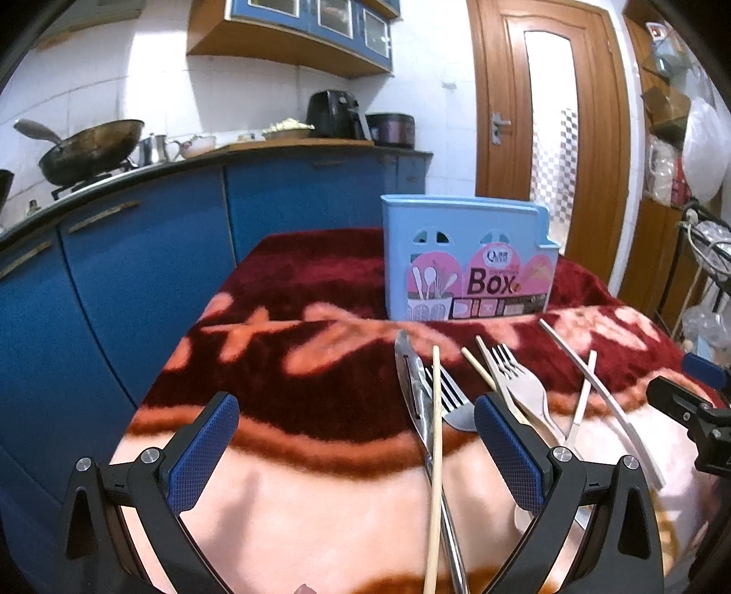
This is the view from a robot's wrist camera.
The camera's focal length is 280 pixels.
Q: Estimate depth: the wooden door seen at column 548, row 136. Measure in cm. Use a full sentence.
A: The distance from the camera to the wooden door seen at column 548, row 136 is 98.1 cm.
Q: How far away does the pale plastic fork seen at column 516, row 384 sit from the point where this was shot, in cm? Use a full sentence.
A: Looking through the camera, the pale plastic fork seen at column 516, row 384 is about 16.8 cm away.
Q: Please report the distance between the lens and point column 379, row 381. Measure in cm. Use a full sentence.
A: From the viewpoint of this photo, point column 379, row 381 is 19.2 cm away.
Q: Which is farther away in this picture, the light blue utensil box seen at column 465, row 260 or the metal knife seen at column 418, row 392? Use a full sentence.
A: Of the light blue utensil box seen at column 465, row 260 and the metal knife seen at column 418, row 392, the one with the larger depth is the light blue utensil box.
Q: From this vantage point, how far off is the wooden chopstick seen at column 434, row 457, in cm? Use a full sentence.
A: From where the picture was taken, the wooden chopstick seen at column 434, row 457 is about 12.9 cm away.
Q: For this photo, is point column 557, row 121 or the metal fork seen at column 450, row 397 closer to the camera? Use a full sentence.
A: Of the metal fork seen at column 450, row 397 and point column 557, row 121, the one nearer the lens is the metal fork seen at column 450, row 397.
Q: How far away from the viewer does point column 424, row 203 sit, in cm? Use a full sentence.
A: The distance between the camera and point column 424, row 203 comes out to 21.2 cm.
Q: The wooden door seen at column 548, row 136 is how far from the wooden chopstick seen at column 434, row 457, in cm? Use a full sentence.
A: Between the wooden chopstick seen at column 434, row 457 and the wooden door seen at column 548, row 136, the distance is 158.2 cm.
